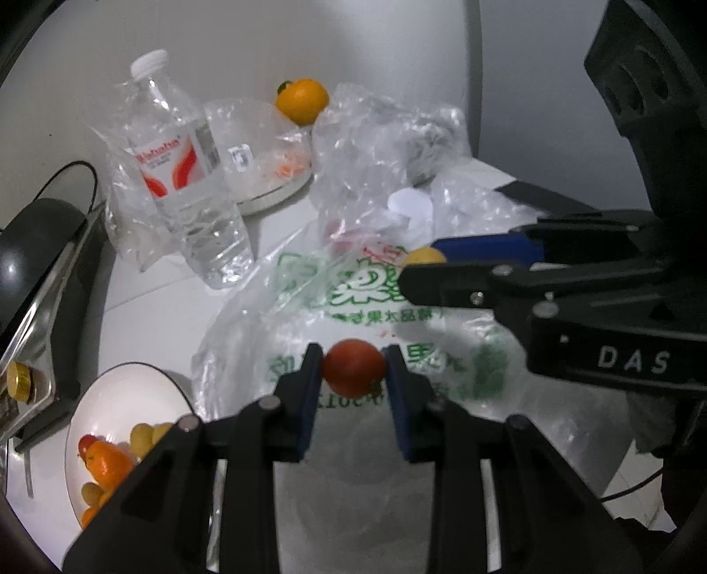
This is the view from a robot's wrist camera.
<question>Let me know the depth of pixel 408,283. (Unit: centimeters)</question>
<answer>From where the picture was taken, pixel 408,283 is about 11.4 centimeters away.</answer>
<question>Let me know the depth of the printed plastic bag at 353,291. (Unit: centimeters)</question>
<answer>From where the picture was taken, the printed plastic bag at 353,291 is about 22.5 centimeters away.</answer>
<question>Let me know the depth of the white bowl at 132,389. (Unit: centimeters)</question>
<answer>From where the picture was taken, the white bowl at 132,389 is about 15.1 centimeters away.</answer>
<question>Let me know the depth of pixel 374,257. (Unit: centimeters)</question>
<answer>From where the picture was taken, pixel 374,257 is about 22.6 centimeters away.</answer>
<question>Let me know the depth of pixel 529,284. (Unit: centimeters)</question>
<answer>From where the picture was taken, pixel 529,284 is about 6.7 centimeters away.</answer>
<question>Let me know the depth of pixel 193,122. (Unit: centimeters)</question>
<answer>From where the picture was taken, pixel 193,122 is about 14.8 centimeters away.</answer>
